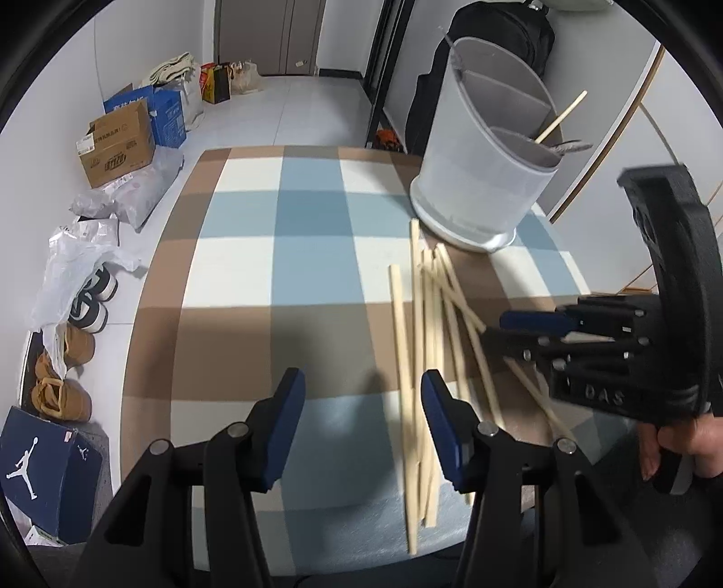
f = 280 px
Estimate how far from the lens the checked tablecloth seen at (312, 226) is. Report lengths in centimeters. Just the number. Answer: 21.6
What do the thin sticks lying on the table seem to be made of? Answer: They seem to be made of wood or bamboo.
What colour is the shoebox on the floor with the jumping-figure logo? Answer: Dark blue
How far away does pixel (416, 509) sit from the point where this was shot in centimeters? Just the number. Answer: 12.2
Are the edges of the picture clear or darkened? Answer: The corners are darkened by a black, rounded border.
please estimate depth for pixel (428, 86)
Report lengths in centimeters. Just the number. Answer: 44.5
